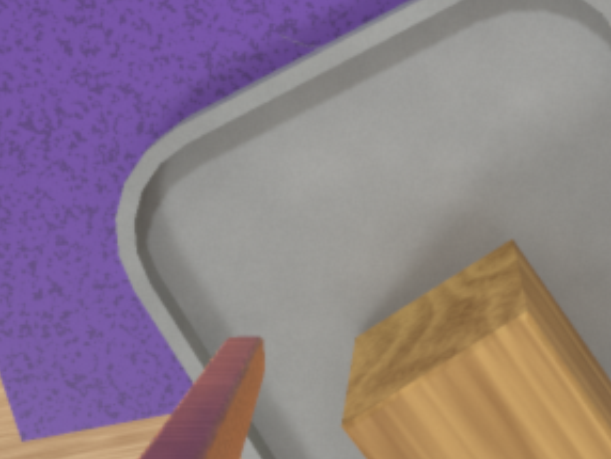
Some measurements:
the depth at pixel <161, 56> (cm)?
Roughly 28.0 cm.
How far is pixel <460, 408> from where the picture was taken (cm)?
I'd estimate 24.5 cm.
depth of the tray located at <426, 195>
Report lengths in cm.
It's about 28.1 cm away.
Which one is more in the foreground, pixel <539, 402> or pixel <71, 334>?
Looks like pixel <539, 402>.
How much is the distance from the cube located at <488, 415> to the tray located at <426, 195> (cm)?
Just about 6.2 cm.
